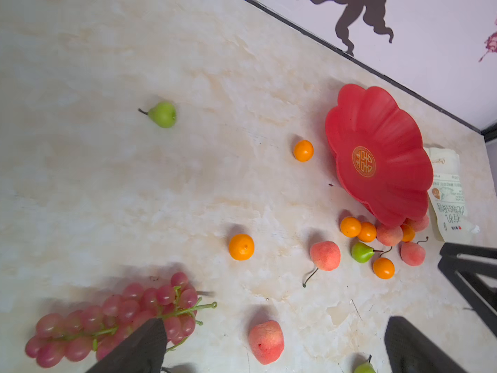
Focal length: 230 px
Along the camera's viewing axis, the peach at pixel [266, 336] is 0.269m out.
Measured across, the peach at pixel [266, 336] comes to 0.040m.
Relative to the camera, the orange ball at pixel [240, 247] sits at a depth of 0.288m.
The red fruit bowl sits 0.479m from the camera.
